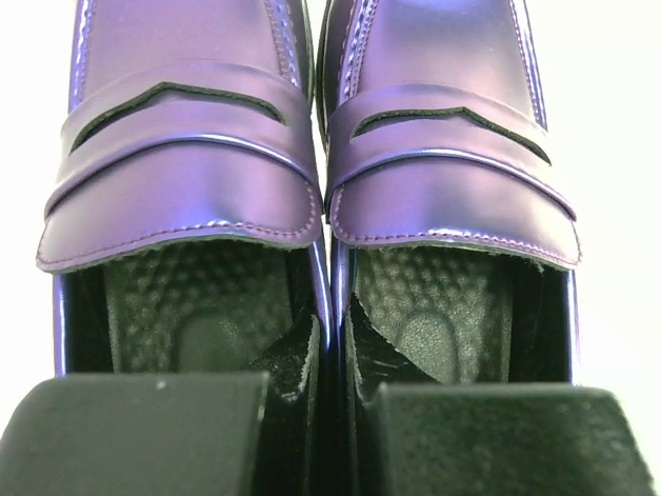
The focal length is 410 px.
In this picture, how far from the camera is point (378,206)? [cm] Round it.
Approx. 11 cm
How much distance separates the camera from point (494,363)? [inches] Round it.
Approx. 6 in
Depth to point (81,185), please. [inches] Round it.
Approx. 4 in
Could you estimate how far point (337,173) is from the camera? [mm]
Approx. 123 mm
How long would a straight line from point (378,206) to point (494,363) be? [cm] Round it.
Approx. 9 cm
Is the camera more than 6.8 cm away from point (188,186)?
Yes
